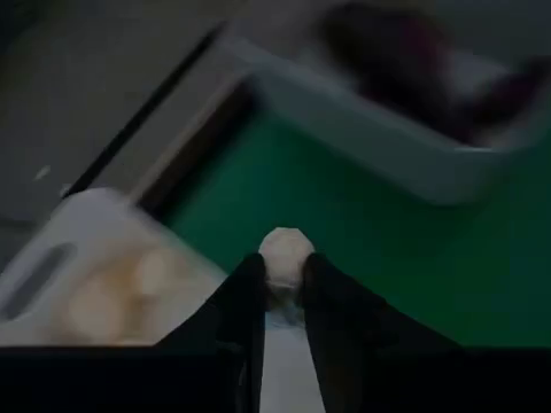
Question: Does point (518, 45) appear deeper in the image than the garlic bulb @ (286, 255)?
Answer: Yes.

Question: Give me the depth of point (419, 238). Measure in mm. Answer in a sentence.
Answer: Point (419, 238) sits 246 millimetres from the camera.

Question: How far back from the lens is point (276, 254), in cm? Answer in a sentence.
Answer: Relative to the camera, point (276, 254) sits at a depth of 10.3 centimetres.

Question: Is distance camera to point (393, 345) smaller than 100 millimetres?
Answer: Yes.

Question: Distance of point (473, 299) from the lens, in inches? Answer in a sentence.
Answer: Relative to the camera, point (473, 299) sits at a depth of 8.8 inches.

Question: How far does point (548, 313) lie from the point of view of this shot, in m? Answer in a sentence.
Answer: Point (548, 313) sits 0.213 metres from the camera.

